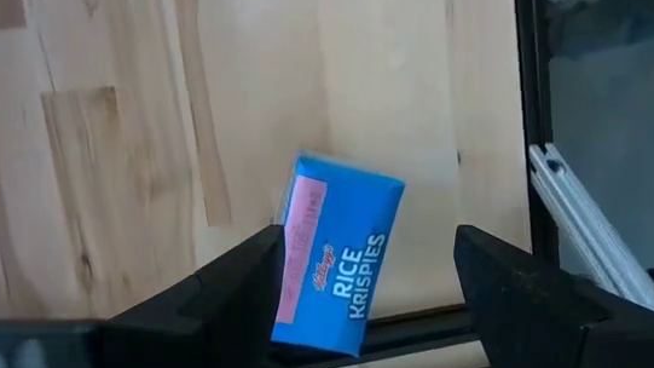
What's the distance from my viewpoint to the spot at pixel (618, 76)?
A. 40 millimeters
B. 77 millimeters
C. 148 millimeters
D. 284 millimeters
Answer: D
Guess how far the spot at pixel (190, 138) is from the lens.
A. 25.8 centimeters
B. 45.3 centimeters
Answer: A
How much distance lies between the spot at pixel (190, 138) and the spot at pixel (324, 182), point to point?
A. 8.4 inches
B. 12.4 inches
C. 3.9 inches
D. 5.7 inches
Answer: D
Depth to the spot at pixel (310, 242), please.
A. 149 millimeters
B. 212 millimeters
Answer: A
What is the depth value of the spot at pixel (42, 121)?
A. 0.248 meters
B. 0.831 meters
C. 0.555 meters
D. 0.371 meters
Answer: A
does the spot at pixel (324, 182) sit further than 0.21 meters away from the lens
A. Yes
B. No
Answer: B
